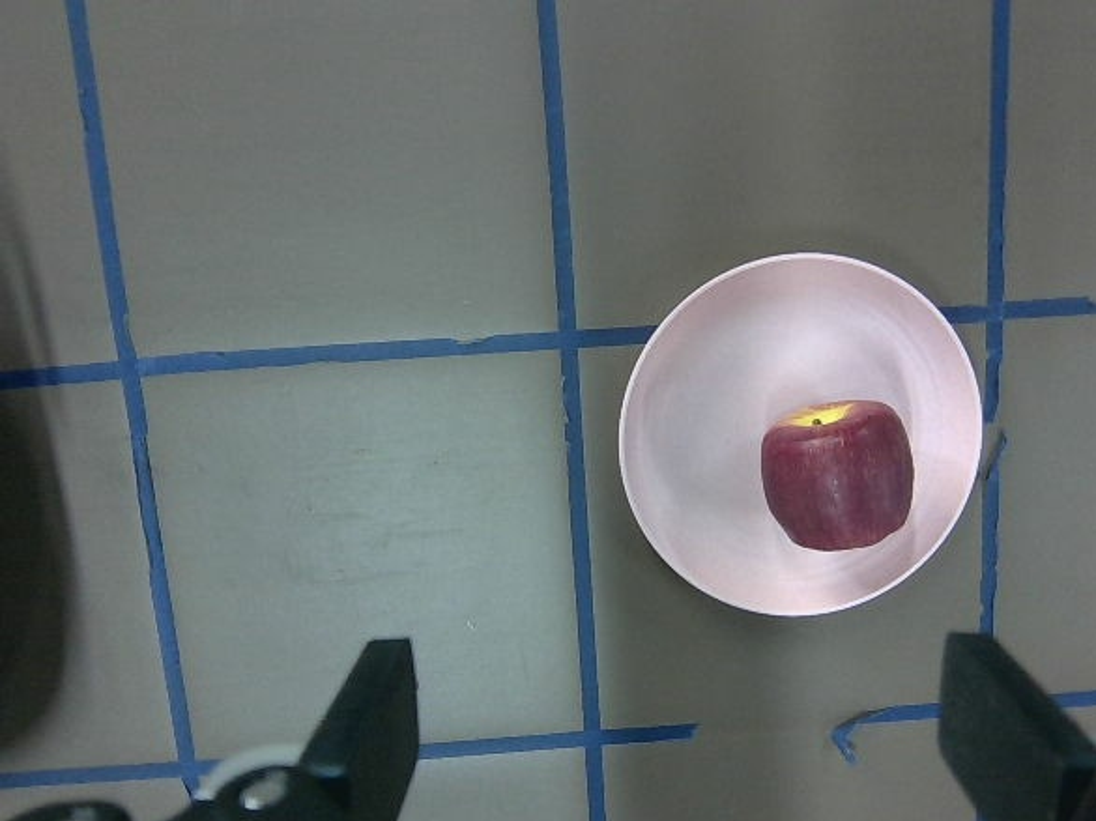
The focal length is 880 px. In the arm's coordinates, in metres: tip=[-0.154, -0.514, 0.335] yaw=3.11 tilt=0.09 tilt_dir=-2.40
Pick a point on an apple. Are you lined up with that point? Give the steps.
Apple: at (836, 466)
Spot straight below the gripper: (610, 428)
Gap right in the picture ≈ 0.105 m
Gap up in the picture ≈ -0.011 m
Picture right, in the arm's axes = (cos(yaw), sin(yaw)) = (cos(3.11), sin(3.11)) = (-1.000, 0.032)
Picture up, in the arm's axes = (-sin(yaw), cos(yaw)) = (-0.032, -1.000)
Move = gap right · picture right + gap up · picture up = 0.105 · (-1.000, 0.032) + (-0.011) · (-0.032, -1.000) = (-0.105, 0.014) m
Goal = tip + move = (-0.154, -0.514) + (-0.105, 0.014) = (-0.259, -0.500) m
Length of the move = √((-0.105)² + 0.014²) = 0.106 m
Lined up (within 0.02 m)? 0.106 ≥ 0.02, so no
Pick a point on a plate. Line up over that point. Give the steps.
Plate: at (782, 335)
Spot straight below the gripper: (610, 428)
Gap right in the picture ≈ 0.095 m
Gap up in the picture ≈ 0.051 m
Picture right, in the arm's axes = (cos(yaw), sin(yaw)) = (cos(3.11), sin(3.11)) = (-1.000, 0.032)
Picture up, in the arm's axes = (-sin(yaw), cos(yaw)) = (-0.032, -1.000)
Move = gap right · picture right + gap up · picture up = 0.095 · (-1.000, 0.032) + 0.051 · (-0.032, -1.000) = (-0.097, -0.048) m
Goal = tip + move = (-0.154, -0.514) + (-0.097, -0.048) = (-0.251, -0.562) m
Length of the move = √((-0.097)² + (-0.048)²) = 0.108 m
Already lined up (within 0.02 m)? 0.108 ≥ 0.02, so no
